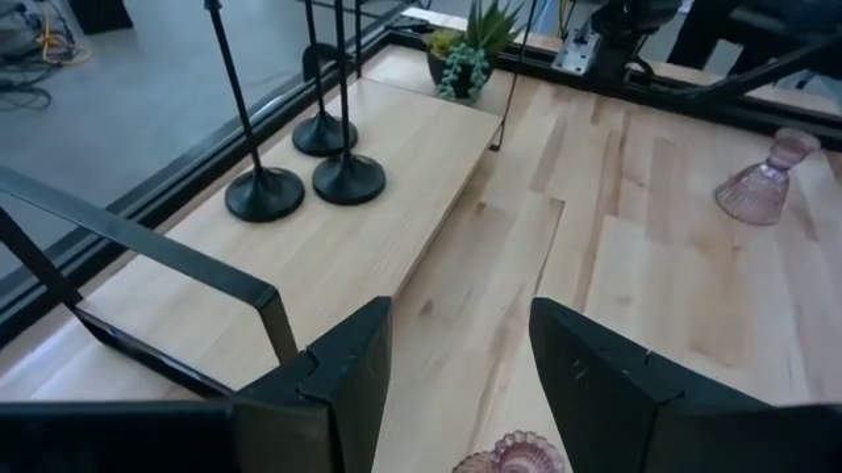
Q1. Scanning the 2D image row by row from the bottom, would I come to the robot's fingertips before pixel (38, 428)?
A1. No.

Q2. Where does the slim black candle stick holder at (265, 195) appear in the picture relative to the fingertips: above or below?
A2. Above.

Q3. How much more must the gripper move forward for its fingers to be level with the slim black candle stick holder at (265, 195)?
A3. About 275 mm.

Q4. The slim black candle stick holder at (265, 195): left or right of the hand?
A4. Left.

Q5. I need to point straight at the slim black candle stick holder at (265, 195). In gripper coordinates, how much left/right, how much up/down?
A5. 152 mm to the left / 32 mm down.

